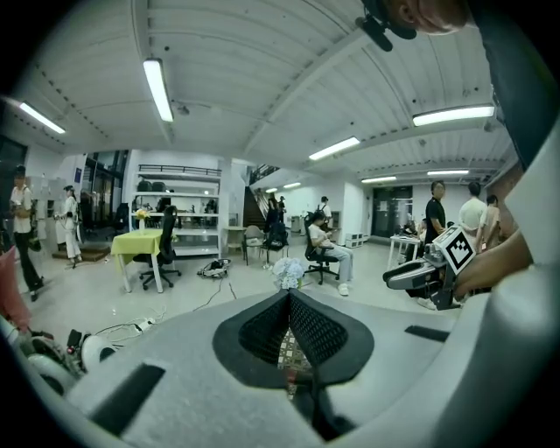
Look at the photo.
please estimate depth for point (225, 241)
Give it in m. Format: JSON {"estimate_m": 3.01}
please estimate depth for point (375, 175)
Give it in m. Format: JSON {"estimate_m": 3.98}
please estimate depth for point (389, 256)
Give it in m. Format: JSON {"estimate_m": 2.32}
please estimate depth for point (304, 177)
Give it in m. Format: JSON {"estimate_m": 5.40}
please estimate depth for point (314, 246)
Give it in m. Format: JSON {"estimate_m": 2.09}
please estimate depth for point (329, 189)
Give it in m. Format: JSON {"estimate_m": 4.72}
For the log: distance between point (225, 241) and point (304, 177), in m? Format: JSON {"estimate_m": 4.09}
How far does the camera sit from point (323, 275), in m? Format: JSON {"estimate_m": 2.31}
